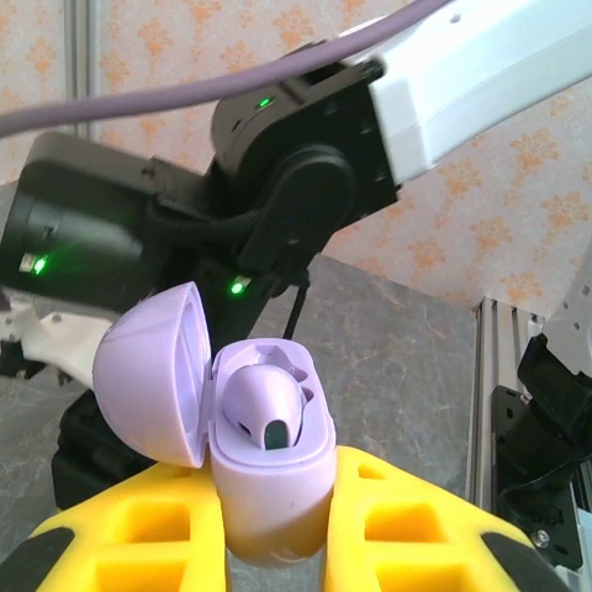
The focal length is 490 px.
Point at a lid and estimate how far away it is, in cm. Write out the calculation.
Pixel: (153, 357)
Edge pixels: (94, 368), (207, 375)
Apparent size = √((207 - 94)² + (375 - 368)²) = 113 px
Real size ≈ 1.8 cm
Depth = focal length · real size / apparent size = 490 · 1.8 / 113 = 7.8 cm
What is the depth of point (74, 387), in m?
0.43
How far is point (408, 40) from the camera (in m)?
0.19
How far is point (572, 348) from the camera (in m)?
0.38
